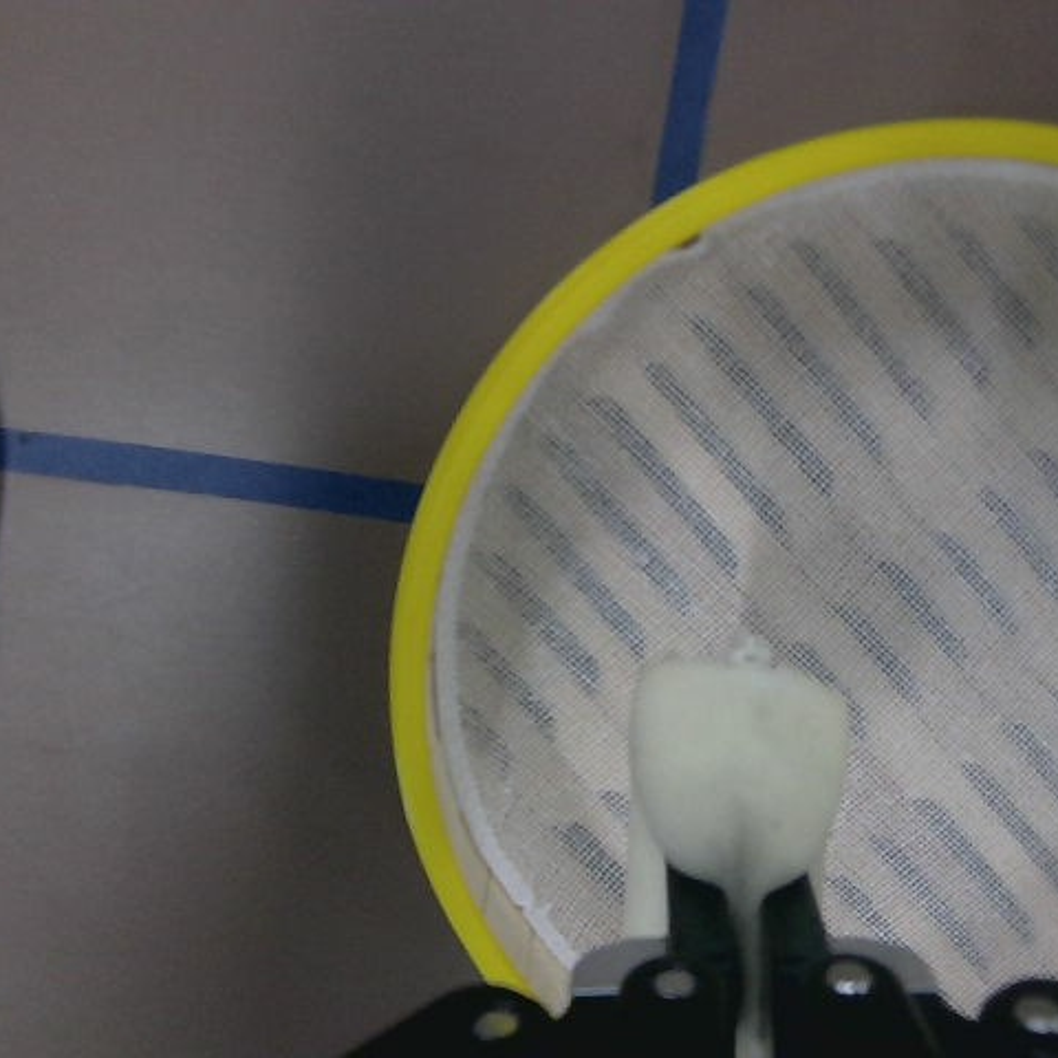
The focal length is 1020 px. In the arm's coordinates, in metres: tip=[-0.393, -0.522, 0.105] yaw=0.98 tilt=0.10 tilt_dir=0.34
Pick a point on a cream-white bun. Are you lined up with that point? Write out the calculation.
Cream-white bun: pixel (739, 748)
Spot straight below the gripper: (669, 693)
Error right in the picture ≈ 0.001 m
Error up in the picture ≈ 0.027 m (measured parallel to the ground, though from here the point appears below the landing spot)
Picture right, in the arm's axes = (cos(yaw), sin(yaw)) = (cos(0.98), sin(0.98)) = (0.557, 0.830)
Picture up, in the arm's axes = (-sin(yaw), cos(yaw)) = (-0.830, 0.557)
Move = error right · picture right + error up · picture up = 0.001 · (0.557, 0.830) + 0.027 · (-0.830, 0.557) = (-0.022, 0.016) m
New position = tip + move = (-0.393, -0.522) + (-0.022, 0.016) = (-0.415, -0.506) m
Distance to move = √((-0.022)² + 0.016²) = 0.027 m
Lined up (within 0.02 m)? 0.027 ≥ 0.02, so no
